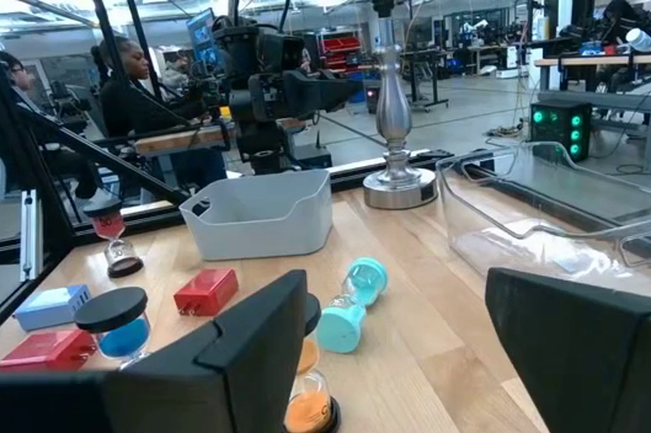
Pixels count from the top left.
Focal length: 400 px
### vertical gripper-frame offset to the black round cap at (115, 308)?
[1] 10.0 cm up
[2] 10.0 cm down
2

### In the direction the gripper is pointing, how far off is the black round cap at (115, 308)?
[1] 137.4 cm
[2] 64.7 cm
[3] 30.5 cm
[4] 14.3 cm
4

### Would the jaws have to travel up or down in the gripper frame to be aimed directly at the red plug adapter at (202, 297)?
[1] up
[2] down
2

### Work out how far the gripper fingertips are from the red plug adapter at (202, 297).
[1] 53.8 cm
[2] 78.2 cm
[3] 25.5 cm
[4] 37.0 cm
4

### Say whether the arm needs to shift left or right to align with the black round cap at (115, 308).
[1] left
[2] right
1

